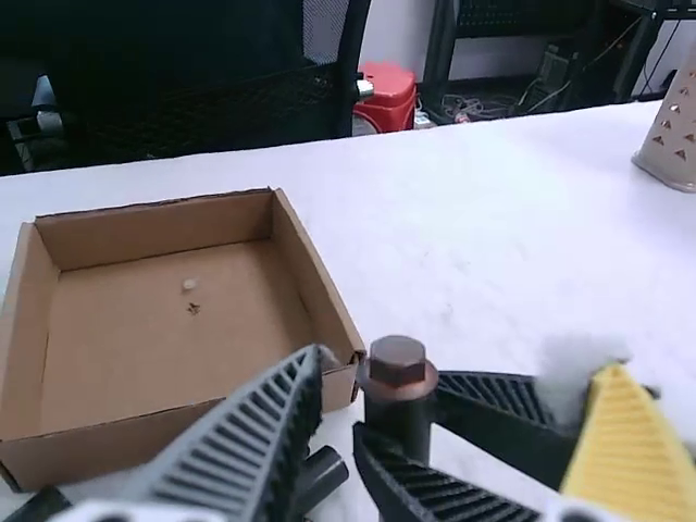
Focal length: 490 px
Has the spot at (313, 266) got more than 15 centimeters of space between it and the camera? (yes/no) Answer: yes
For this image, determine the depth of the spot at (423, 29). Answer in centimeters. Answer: about 190.2 centimeters
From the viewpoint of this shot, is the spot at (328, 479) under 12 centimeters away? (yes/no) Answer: no
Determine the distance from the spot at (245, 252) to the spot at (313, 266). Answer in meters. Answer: about 0.081 meters
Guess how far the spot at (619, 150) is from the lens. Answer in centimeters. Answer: about 46.1 centimeters
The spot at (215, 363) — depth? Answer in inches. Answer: about 10.7 inches
